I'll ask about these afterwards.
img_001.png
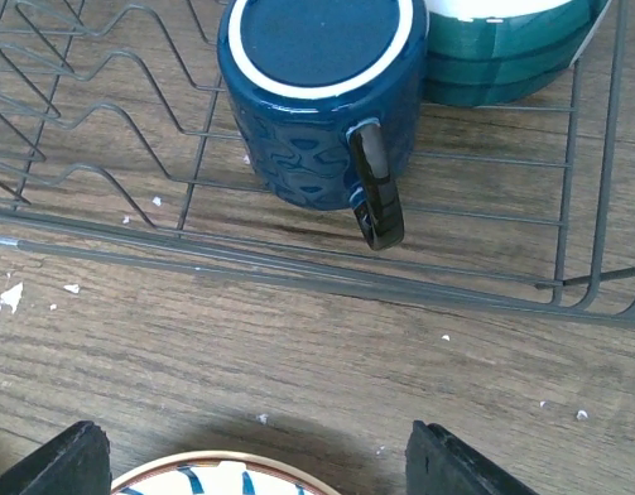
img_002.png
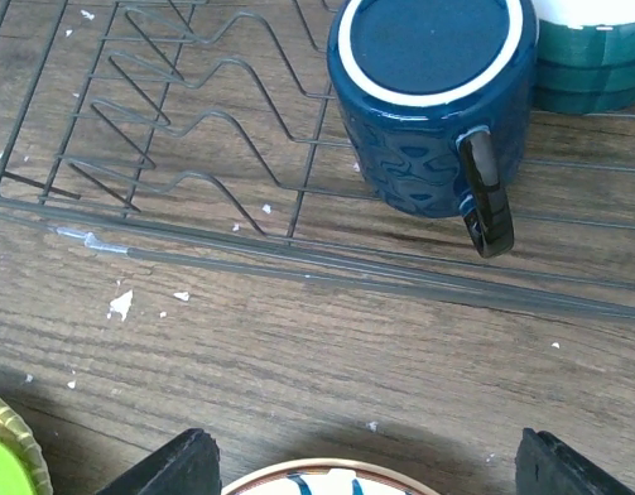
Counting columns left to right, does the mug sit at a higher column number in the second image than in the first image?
yes
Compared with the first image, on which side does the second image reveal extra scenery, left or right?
left
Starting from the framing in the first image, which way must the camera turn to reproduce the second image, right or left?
left
